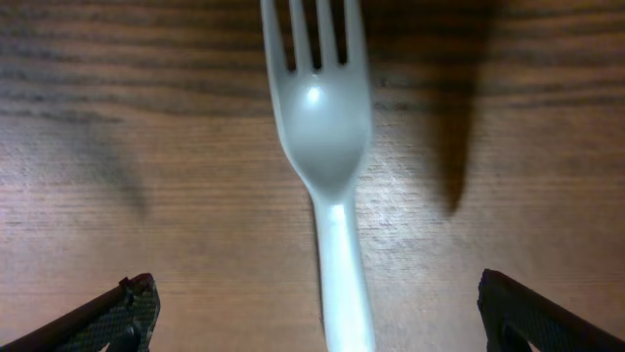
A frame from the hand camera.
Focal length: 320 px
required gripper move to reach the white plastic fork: Right 3 millimeters, up 55 millimeters, forward 9 millimeters.
